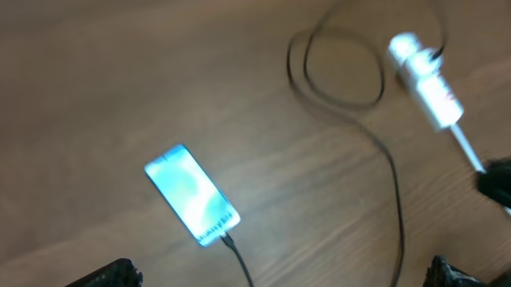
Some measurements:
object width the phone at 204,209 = 7.2 centimeters
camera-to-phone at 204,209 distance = 48.2 centimeters
